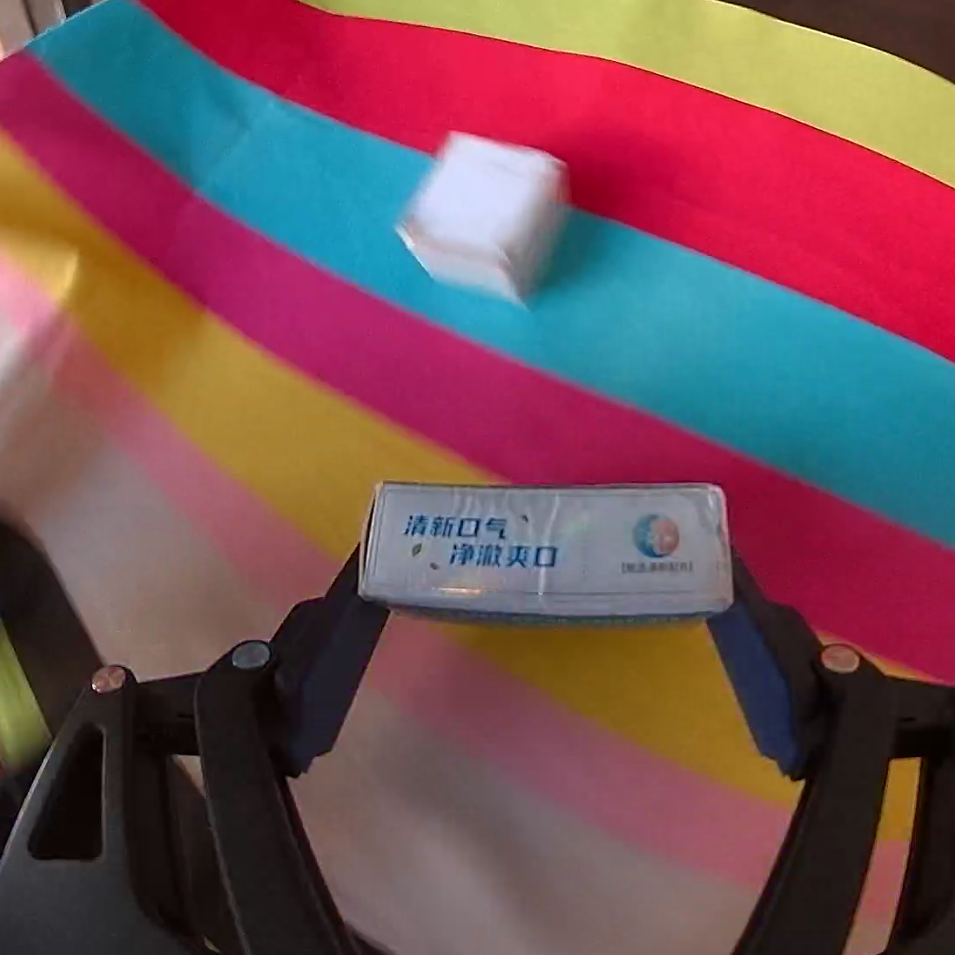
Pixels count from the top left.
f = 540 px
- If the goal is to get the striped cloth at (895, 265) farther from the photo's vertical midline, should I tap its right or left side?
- left
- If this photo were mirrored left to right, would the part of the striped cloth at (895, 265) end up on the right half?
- no
